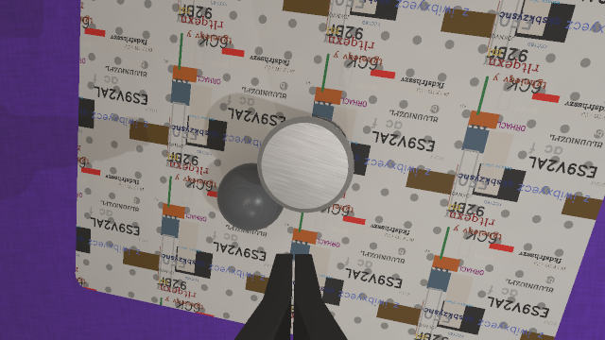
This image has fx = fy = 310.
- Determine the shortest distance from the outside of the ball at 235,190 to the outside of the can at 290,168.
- 10 millimetres
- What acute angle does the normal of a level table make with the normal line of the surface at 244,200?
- 9°
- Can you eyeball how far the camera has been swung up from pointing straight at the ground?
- 12°
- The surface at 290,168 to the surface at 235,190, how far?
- 88 millimetres
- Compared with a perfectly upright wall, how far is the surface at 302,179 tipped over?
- 90°
